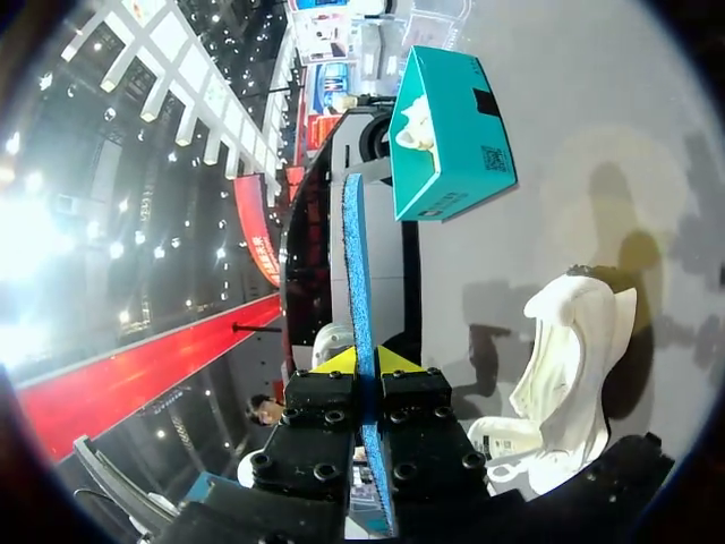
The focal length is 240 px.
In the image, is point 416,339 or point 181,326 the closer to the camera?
point 416,339

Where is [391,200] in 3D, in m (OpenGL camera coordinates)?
(0.270, 0.694, -2.676)

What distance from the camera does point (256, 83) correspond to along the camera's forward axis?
575.3cm

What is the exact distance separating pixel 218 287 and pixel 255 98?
6036 millimetres

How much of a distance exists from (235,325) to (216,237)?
8.136 ft

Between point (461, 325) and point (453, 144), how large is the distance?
0.440m

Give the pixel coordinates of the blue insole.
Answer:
[354, 272]

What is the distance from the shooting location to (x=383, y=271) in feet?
8.746

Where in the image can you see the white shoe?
[565, 364]

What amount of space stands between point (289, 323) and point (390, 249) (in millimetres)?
1461

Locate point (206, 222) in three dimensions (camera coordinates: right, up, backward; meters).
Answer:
(-4.227, 1.001, -5.244)

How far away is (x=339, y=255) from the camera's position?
2.618 meters

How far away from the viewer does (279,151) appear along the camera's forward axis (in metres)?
6.521

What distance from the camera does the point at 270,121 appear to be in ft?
20.858

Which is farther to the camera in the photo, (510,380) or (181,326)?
(181,326)

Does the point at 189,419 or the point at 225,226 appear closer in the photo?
the point at 189,419

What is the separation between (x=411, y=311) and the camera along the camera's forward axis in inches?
106.70

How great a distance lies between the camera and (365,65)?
4.690 metres

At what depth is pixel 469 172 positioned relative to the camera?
313 mm
